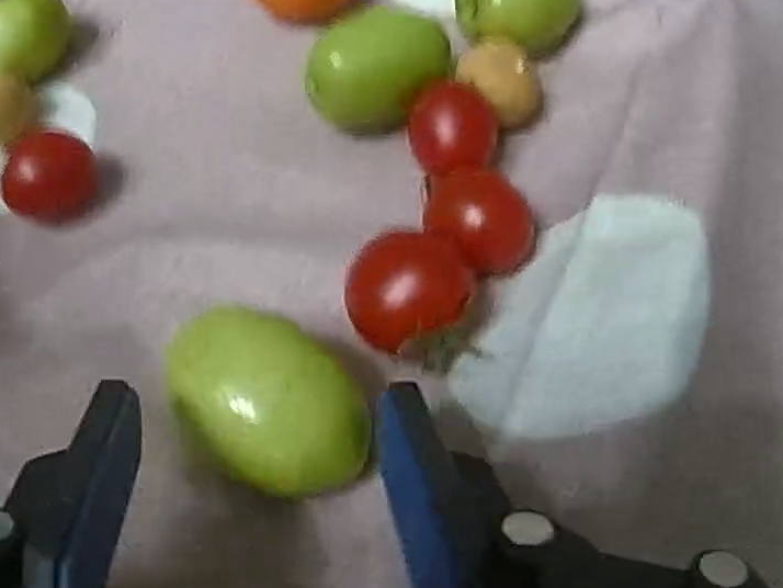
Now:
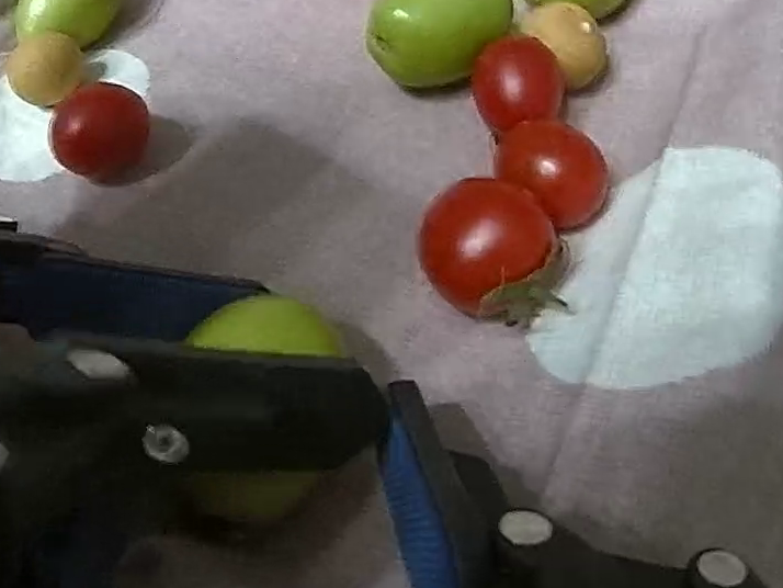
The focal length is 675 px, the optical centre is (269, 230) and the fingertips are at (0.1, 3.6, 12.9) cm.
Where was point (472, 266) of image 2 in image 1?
[393, 315]
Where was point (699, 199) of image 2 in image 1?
[620, 250]
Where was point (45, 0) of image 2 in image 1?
out of view
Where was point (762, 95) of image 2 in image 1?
[692, 141]
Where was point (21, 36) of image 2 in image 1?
out of view
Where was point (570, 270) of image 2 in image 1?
[490, 318]
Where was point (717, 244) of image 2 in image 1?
[635, 295]
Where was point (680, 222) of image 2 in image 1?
[600, 273]
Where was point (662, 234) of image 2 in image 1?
[582, 285]
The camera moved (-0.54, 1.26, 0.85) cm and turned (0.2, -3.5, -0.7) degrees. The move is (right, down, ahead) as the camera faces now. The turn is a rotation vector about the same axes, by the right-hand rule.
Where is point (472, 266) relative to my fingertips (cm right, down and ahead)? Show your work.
Match in image 1: (393, 315)
Lens distortion: small
With the camera's turn undone = (393, 315) rotated by (-0.2, 3.5, 0.7) degrees = (435, 320)
Shift in y = 320 - 266 = 54 px
Pixels from centre = 320 - 230 = 90 px
Depth = (focal length * move down - pixels from centre * move ahead) / shift = (675 * 1.26 - 90 * 0.85) / 54 = (850.5 - 76.5) / 54 = 774 / 54 = 14.3 cm
Right of the camera = (x - centre x) * depth / focal length = (472 - 269) * 14.3 / 675 = 4.3 cm
Down from the camera = (y - centre y) * depth / focal length = (266 - 230) * 14.3 / 675 = 0.8 cm
Offset = (right, down, depth) - fingertips = (4.3, 0.8, 14.3) - (0.1, 3.6, 12.9) = (4.2, -2.8, 1.4) cm
Would the fingertips close on that exact spot? no
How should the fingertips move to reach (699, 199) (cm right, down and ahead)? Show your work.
Match in image 1: (620, 250)
Lens distortion: too large to triangulate
Depth by eye ~ 12.6 cm
Right of the camera ~ 9.4 cm
Down from the camera ~ -0.7 cm
Offset = (right, down, depth) - fingertips = (9.4, -0.7, 12.6) - (0.1, 3.6, 12.9) = (9.3, -4.3, -0.3) cm
Would the fingertips close on that exact spot? no
